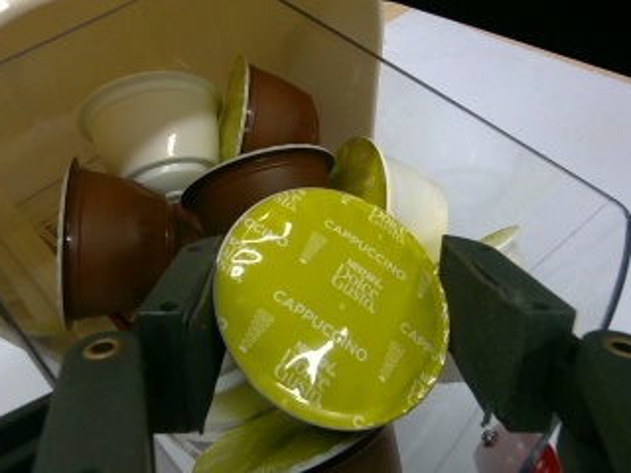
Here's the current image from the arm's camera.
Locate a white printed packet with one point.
No white printed packet in view, so I can't say.
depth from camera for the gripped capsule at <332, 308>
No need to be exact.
0.09m
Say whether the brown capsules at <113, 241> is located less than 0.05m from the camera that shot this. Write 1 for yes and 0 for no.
0
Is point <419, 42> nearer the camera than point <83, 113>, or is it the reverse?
point <83, 113>
